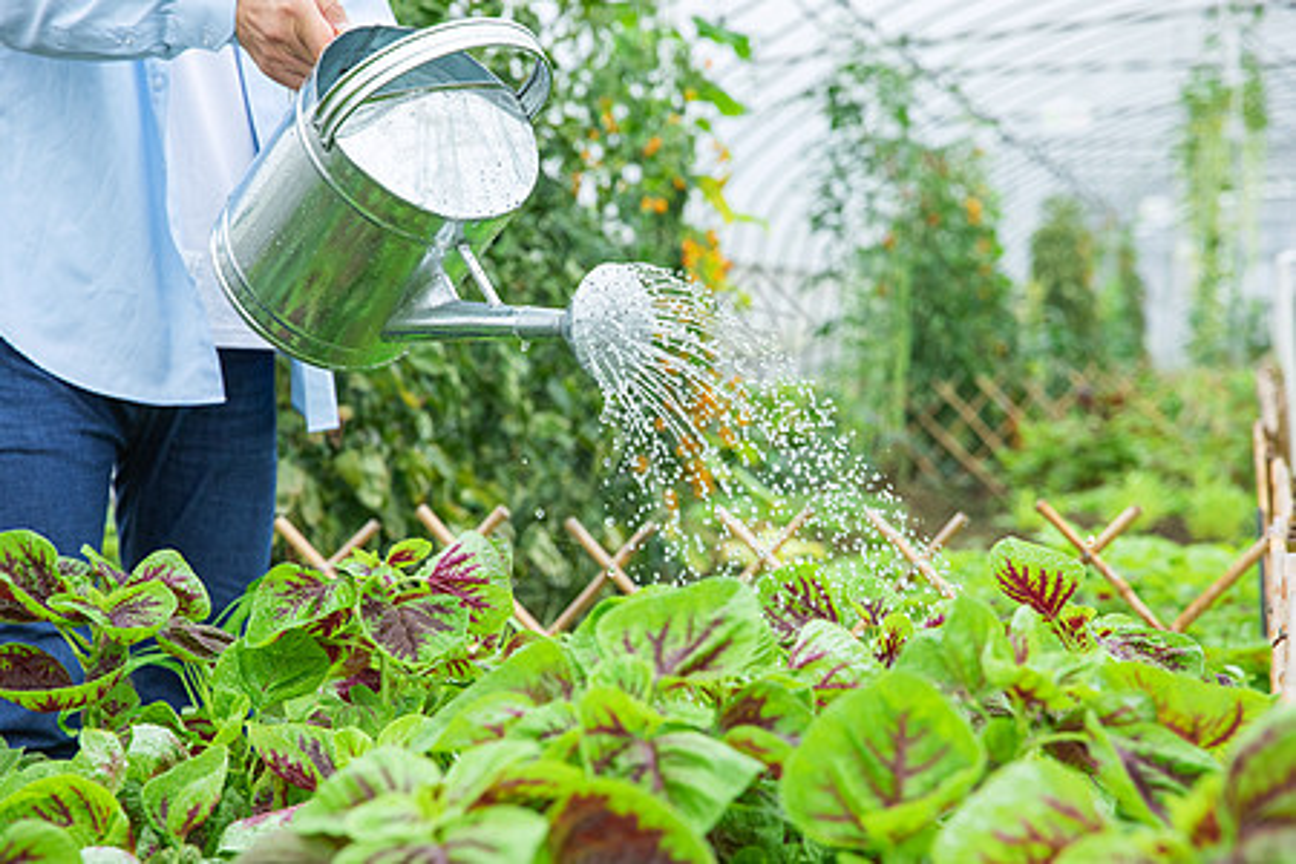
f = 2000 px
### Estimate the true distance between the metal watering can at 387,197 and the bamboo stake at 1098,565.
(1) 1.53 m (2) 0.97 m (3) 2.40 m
2

